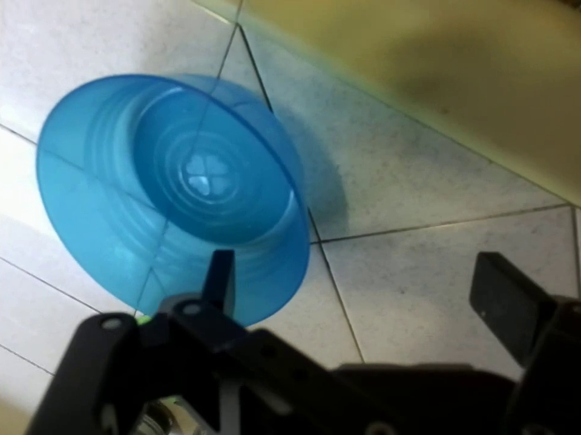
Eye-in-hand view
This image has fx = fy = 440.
more remote of the spot at pixel column 404, row 260 and the spot at pixel column 304, row 413 - The spot at pixel column 404, row 260.
the spot at pixel column 224, row 155 depth - 8 in.
depth reading for the spot at pixel column 5, row 110 - 9 in.
camera-to-spot at pixel column 514, row 402 distance - 3 in.
measured distance the spot at pixel column 181, row 237 to the spot at pixel column 442, row 277 - 5 in.
distance from camera to the spot at pixel column 442, row 277 - 9 in.
